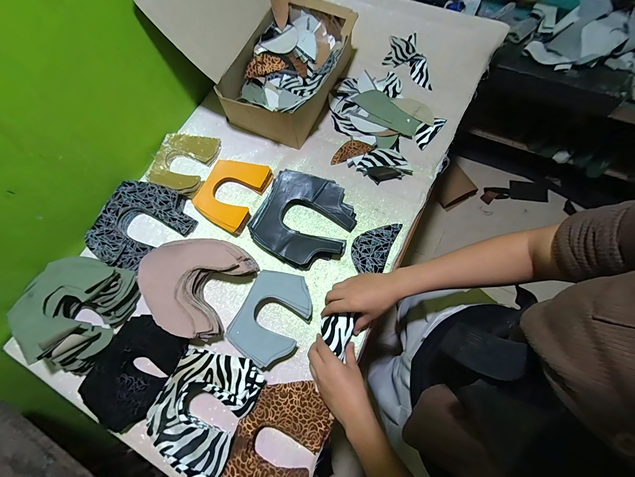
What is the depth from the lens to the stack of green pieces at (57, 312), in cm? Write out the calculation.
Opposite edges: (106, 263), (28, 364)
Actual size parallel to the image plane: about 23.1 cm
Size in pixels = sqrt((106 - 28)^2 + (364 - 263)^2) = 128 px
Focal length: about 270 px
Depth = focal length * actual size / size in pixels = 270 * 23.1 / 128 = 48.7 cm
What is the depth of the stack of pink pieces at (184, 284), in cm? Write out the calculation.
Opposite edges: (137, 269), (259, 269)
Actual size parallel to the image plane: about 22.6 cm
Size in pixels = 259 - 137 = 122 px
Depth = focal length * actual size / size in pixels = 270 * 22.6 / 122 = 50.0 cm
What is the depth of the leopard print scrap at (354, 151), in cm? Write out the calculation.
Opposite edges: (330, 162), (373, 146)
Actual size parallel to the image plane: about 10.3 cm
Size in pixels = sqrt((373 - 330)^2 + (162 - 146)^2) = 46 px
Depth = focal length * actual size / size in pixels = 270 * 10.3 / 46 = 60.5 cm
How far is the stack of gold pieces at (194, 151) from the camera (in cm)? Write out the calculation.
Opposite edges: (210, 137), (182, 194)
Actual size parallel to the image plane: about 14.6 cm
Size in pixels = sqrt((210 - 182)^2 + (194 - 137)^2) = 64 px
Depth = focal length * actual size / size in pixels = 270 * 14.6 / 64 = 61.6 cm
